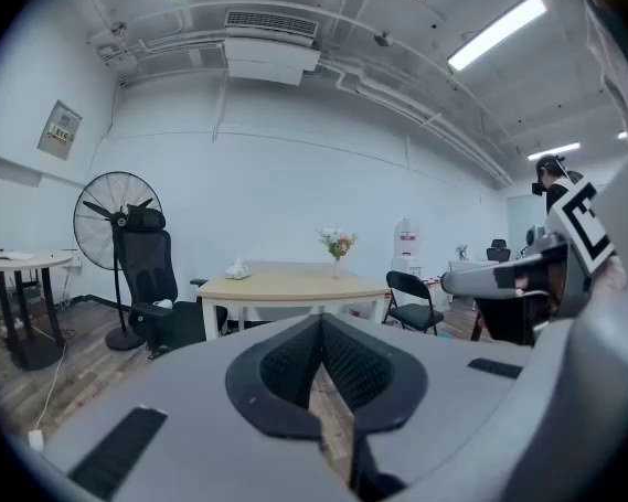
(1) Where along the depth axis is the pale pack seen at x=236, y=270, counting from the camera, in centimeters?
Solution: 91 cm.
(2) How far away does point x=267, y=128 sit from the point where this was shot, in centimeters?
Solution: 156 cm.
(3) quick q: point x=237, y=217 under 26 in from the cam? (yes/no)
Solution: No.
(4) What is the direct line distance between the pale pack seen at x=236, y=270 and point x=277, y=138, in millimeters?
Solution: 1523 mm.
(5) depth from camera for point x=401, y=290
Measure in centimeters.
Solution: 125 cm.
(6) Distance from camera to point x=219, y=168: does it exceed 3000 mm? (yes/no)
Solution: No.
